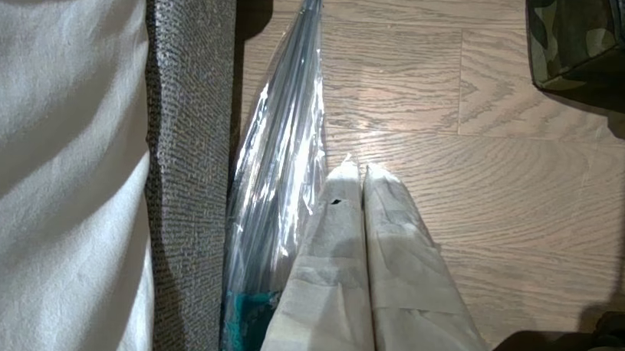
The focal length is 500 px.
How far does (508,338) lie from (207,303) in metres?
0.382

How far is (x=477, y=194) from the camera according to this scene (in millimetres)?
599

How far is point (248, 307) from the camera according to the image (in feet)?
1.663

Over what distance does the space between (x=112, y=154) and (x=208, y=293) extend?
0.216m

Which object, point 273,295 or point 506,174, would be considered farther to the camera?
point 506,174

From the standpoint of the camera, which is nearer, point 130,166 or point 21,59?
point 21,59

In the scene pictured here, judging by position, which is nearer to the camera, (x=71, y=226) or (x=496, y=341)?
(x=71, y=226)

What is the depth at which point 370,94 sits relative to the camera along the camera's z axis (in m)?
0.611

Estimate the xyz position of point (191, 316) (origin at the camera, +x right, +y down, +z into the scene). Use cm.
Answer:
(-9.0, 10.4, 35.9)

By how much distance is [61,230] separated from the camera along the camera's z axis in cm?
19.4

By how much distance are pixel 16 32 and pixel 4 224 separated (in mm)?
63

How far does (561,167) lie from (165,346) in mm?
505

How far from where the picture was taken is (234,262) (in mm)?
525

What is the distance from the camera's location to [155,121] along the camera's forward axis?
29.6 centimetres

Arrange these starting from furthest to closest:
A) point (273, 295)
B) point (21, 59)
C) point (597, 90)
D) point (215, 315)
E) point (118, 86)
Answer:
point (597, 90), point (273, 295), point (215, 315), point (118, 86), point (21, 59)

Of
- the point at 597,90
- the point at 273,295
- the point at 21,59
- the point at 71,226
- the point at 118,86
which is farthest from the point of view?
the point at 597,90

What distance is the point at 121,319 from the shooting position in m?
0.237

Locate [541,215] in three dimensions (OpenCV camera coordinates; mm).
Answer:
(276, 49, 596)

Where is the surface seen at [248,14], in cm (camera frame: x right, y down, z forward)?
(-8.0, -19.6, 61.8)

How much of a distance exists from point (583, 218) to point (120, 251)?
55.3 cm

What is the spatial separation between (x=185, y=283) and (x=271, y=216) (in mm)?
209

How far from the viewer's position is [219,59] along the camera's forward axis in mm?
431

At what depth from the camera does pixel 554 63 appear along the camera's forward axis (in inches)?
21.67
